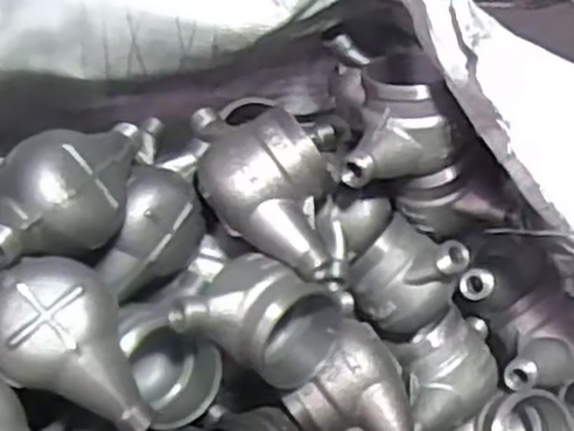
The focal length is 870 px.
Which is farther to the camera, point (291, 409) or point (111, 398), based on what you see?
point (291, 409)

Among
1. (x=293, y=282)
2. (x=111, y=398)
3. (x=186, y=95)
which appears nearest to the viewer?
(x=111, y=398)

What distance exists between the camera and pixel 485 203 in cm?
67.6

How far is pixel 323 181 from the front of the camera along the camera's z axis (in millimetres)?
615

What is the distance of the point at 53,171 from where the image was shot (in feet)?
1.827

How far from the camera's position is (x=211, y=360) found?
64.2 cm

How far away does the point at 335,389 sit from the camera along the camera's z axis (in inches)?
24.70

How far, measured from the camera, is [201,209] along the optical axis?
64.7 centimetres

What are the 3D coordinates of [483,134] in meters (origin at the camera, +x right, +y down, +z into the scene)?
(0.139, -0.057, 0.607)

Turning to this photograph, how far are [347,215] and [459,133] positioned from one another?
110mm

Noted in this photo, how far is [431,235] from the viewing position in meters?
0.707

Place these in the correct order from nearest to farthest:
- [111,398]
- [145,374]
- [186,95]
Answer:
[111,398]
[145,374]
[186,95]

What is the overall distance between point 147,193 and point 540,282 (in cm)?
34.3

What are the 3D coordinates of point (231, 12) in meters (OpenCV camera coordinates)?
(-0.038, -0.140, 0.606)

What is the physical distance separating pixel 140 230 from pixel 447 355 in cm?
25.6

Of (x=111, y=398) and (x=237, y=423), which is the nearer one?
(x=111, y=398)

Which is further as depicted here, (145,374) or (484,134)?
(145,374)

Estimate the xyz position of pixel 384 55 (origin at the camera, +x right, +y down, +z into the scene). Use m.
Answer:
(0.076, -0.125, 0.677)

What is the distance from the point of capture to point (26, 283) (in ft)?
1.724

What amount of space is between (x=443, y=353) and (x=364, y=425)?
92 millimetres

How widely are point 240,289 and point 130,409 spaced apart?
117 millimetres

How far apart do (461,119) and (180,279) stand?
0.241 meters

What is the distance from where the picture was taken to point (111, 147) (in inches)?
23.90
